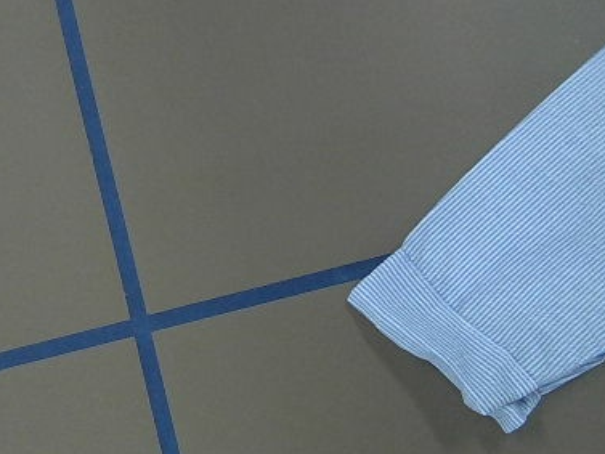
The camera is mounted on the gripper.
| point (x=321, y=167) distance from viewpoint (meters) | 0.435 |
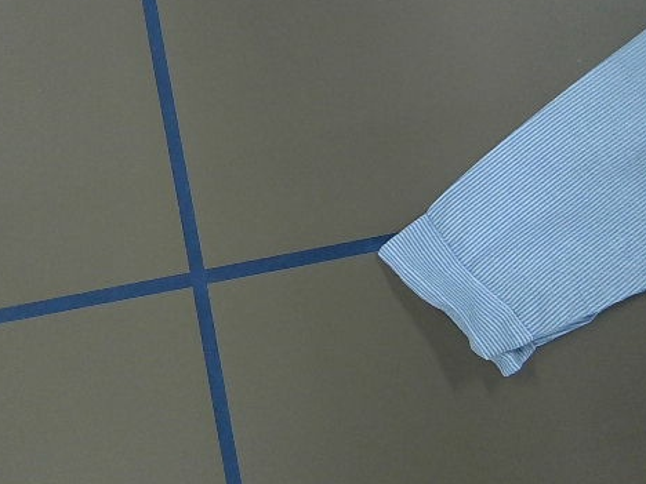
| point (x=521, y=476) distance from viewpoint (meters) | 0.430 |
